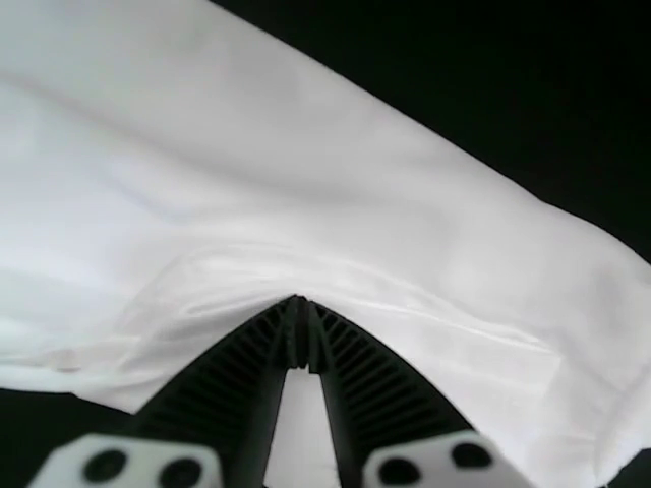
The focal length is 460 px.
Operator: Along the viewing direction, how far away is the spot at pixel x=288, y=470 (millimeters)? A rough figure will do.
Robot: 152 mm
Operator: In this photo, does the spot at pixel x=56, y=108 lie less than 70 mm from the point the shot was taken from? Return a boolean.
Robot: False
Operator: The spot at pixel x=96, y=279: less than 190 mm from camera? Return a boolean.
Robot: True
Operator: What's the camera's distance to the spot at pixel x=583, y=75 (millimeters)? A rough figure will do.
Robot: 136 mm
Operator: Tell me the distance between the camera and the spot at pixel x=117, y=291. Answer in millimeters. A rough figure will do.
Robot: 141 mm
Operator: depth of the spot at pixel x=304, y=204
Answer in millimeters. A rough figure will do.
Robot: 141 mm
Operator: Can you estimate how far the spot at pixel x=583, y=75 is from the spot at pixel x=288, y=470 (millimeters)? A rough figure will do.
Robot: 152 mm
